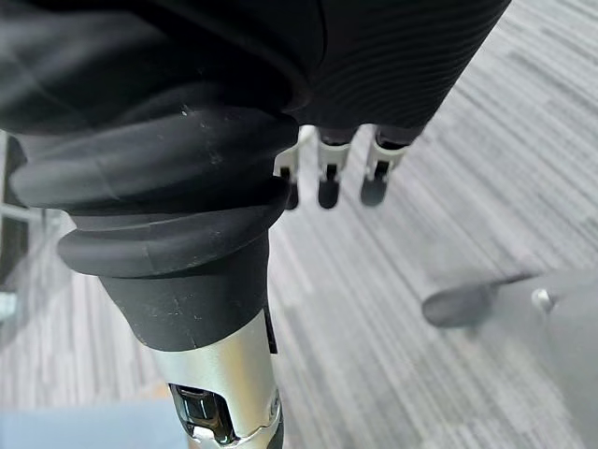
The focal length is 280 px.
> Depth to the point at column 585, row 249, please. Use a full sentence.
Relative to the camera, the point at column 585, row 249 sits at a depth of 426 mm.
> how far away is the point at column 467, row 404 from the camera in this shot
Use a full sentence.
The point at column 467, row 404 sits 448 mm from the camera.
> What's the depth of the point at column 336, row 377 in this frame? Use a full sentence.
The distance between the lens and the point at column 336, row 377 is 544 mm.
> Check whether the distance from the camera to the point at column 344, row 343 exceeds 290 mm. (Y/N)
Y.
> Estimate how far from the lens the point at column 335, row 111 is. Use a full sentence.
Relative to the camera, the point at column 335, row 111 sits at a depth of 75 mm.
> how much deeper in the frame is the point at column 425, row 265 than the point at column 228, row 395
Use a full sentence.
The distance from the camera to the point at column 425, row 265 minus the distance to the point at column 228, row 395 comes out to 442 mm.
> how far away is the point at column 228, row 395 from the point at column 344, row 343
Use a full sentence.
The direct distance between the point at column 344, row 343 and the point at column 228, row 395 works out to 514 mm.
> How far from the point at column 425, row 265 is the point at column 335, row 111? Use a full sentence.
The point at column 335, row 111 and the point at column 425, row 265 sit about 511 mm from each other.
